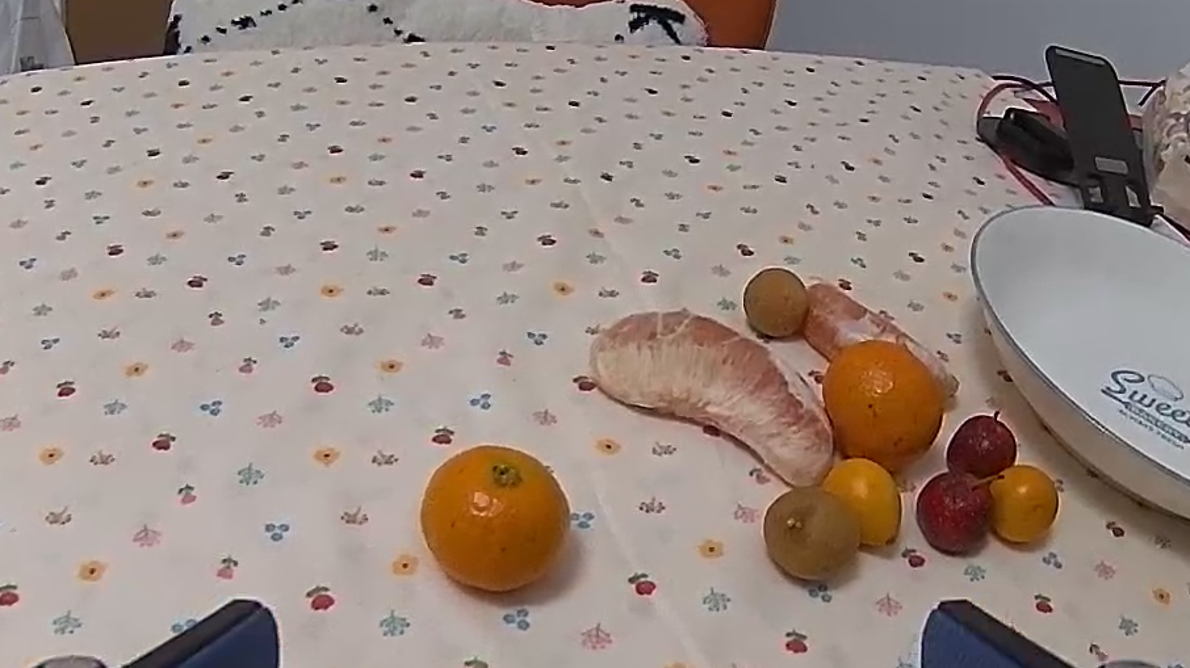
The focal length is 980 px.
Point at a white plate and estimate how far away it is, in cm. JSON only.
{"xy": [1143, 349], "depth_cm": 40.5}
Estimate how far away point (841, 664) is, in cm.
25.8
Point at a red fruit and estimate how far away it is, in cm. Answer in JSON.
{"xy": [954, 509], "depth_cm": 28.9}
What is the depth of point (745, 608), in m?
0.269
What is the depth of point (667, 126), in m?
0.518
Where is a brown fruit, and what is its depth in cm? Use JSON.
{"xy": [808, 528], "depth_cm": 26.9}
